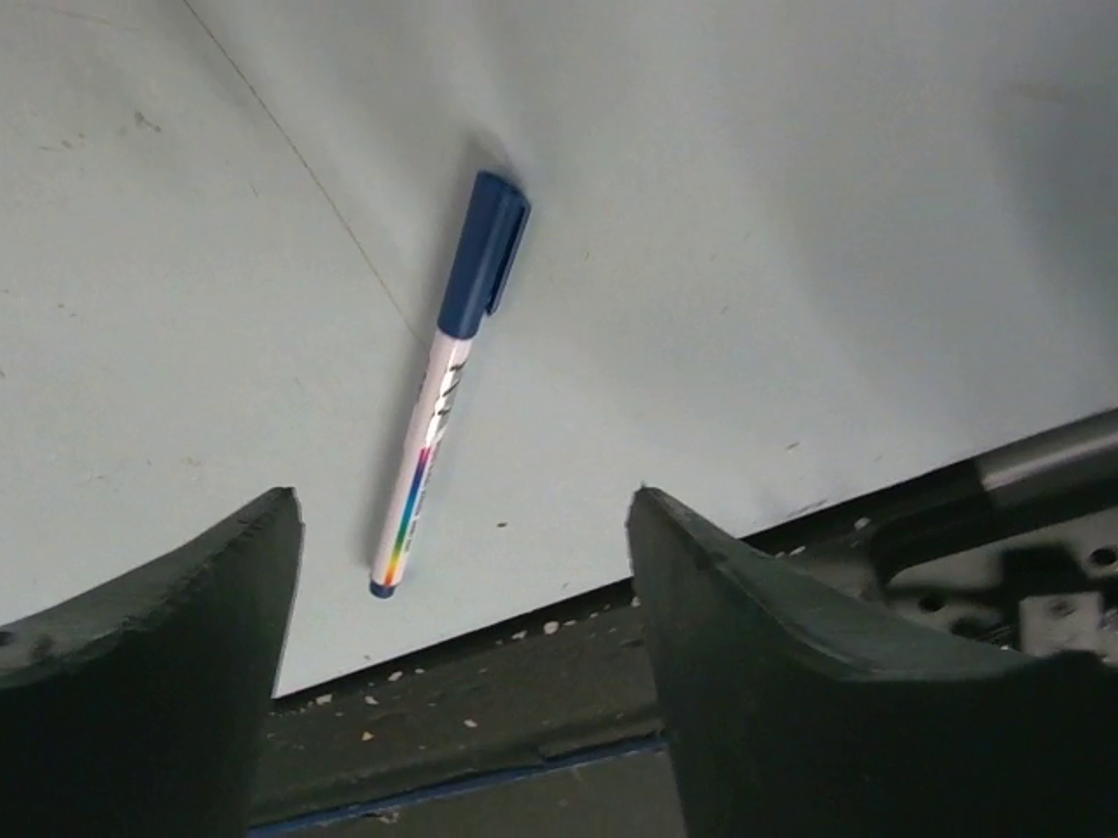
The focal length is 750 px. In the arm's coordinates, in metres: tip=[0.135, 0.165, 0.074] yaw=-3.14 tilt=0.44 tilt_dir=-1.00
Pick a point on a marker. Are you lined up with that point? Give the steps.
Marker: at (496, 205)
Spot straight below the gripper: (525, 370)
Gap right in the image ≈ -0.007 m
Gap up in the image ≈ 0.046 m
Image right, in the arm's axes = (cos(yaw), sin(yaw)) = (cos(-3.14), sin(-3.14)) = (-1.000, -0.002)
Image up, in the arm's axes = (-sin(yaw), cos(yaw)) = (0.002, -1.000)
Move = gap right × image right + gap up × image up = -0.007 × (-1.000, -0.002) + 0.046 × (0.002, -1.000) = (0.007, -0.046) m
New position = tip + move = (0.135, 0.165) + (0.007, -0.046) = (0.142, 0.119) m
Length of the move = √(0.007² + (-0.046)²) = 0.047 m
Lined up (within 0.02 m)? 0.047 ≥ 0.02, so no
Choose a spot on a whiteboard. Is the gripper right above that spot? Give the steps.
Whiteboard: at (84, 254)
Spot straight below the gripper: (525, 370)
Gap right in the image ≈ -0.129 m
Gap up in the image ≈ 0.025 m
Image right, in the arm's axes = (cos(yaw), sin(yaw)) = (cos(-3.14), sin(-3.14)) = (-1.000, -0.002)
Image up, in the arm's axes = (-sin(yaw), cos(yaw)) = (0.002, -1.000)
Move = gap right × image right + gap up × image up = -0.129 × (-1.000, -0.002) + 0.025 × (0.002, -1.000) = (0.129, -0.025) m
New position = tip + move = (0.135, 0.165) + (0.129, -0.025) = (0.264, 0.140) m
Length of the move = √(0.129² + (-0.025)²) = 0.131 m
Lined up (within 0.02 m)? 0.131 ≥ 0.02, so no
